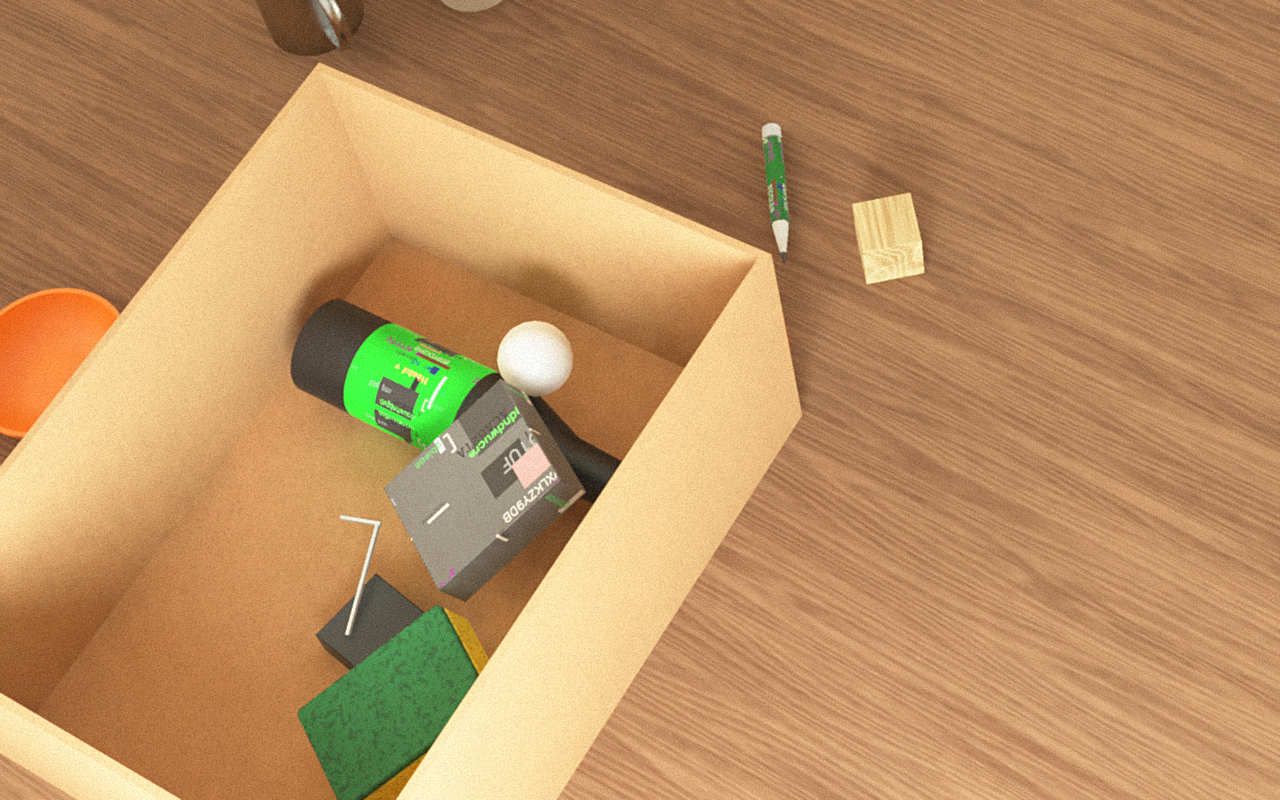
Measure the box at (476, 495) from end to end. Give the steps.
Actual size ≈ 9.8 cm
Opposite edges: (417, 549), (548, 431)
Size in the image = √((548 - 417)² + (549 - 431)²) = 176 px
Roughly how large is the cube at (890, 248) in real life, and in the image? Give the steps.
Actual size ≈ 4.8 cm
Opposite edges: (881, 198), (896, 277)
Size in the image = √((896 - 881)² + (277 - 198)²) = 80 px
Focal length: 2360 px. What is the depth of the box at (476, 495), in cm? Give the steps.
Depth = focal length · actual size / size in the image = 2360 · 9.8 / 176 = 131.4 cm
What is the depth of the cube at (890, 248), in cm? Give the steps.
Depth = focal length · actual size / size in the image = 2360 · 4.8 / 80 = 141.6 cm
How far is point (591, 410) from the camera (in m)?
1.40
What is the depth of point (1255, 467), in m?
1.32
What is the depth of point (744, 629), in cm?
131.5
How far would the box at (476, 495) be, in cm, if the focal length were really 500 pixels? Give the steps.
Depth = focal length · actual size / size in the image = 500 · 9.8 / 176 = 27.8 cm
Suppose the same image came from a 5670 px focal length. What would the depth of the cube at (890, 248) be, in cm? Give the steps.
Depth = focal length · actual size / size in the image = 5670 · 4.8 / 80 = 340.2 cm
